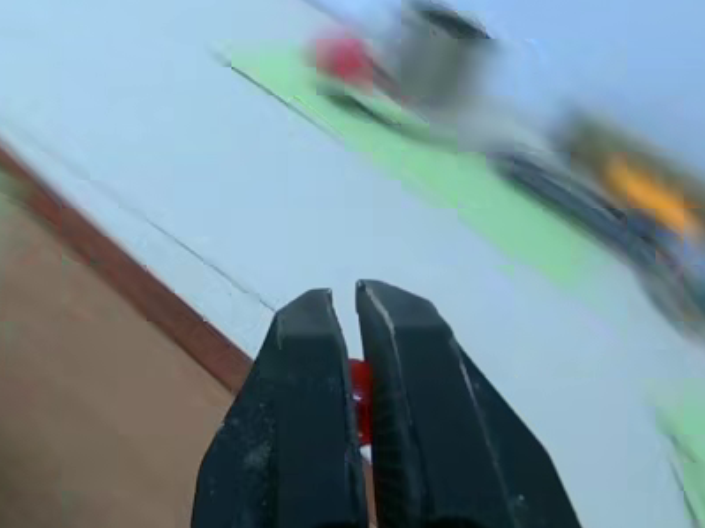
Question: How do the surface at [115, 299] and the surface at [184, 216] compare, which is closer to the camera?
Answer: That's the surface at [115, 299].

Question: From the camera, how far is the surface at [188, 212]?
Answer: About 0.353 m from the camera.

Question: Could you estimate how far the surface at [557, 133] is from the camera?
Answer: Approximately 0.671 m.

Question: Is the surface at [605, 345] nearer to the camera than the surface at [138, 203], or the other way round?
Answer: The surface at [138, 203] is in front.

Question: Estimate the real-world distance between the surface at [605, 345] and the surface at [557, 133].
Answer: Best guess: 0.308 m.

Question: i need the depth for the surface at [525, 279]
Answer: Roughly 0.439 m from the viewpoint.

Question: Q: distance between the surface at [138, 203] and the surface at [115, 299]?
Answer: Approximately 0.082 m.

